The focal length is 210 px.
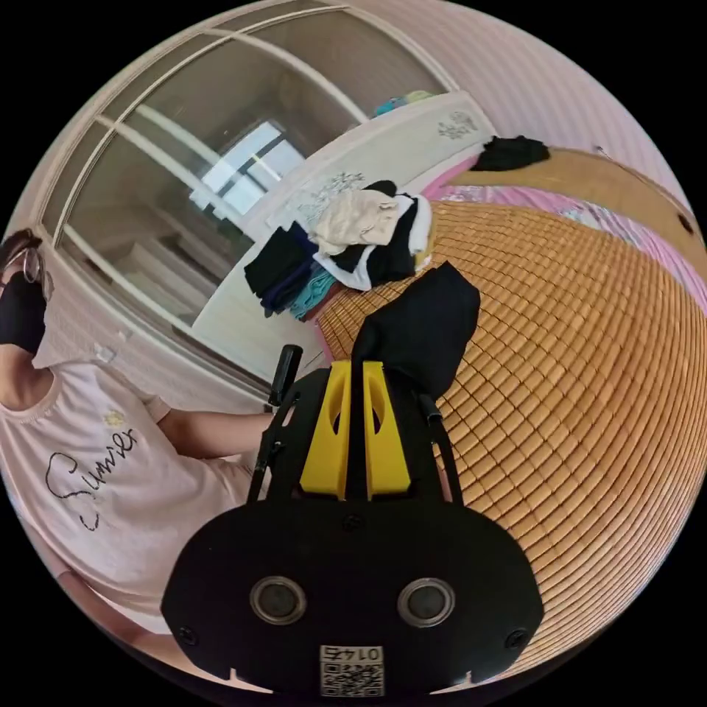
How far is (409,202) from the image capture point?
37.6 cm

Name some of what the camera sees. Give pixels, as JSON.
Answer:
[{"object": "mat", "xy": [574, 353]}, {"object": "dark garment", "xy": [510, 153]}]

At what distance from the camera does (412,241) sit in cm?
41.2

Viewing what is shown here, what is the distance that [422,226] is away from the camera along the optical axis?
0.395m
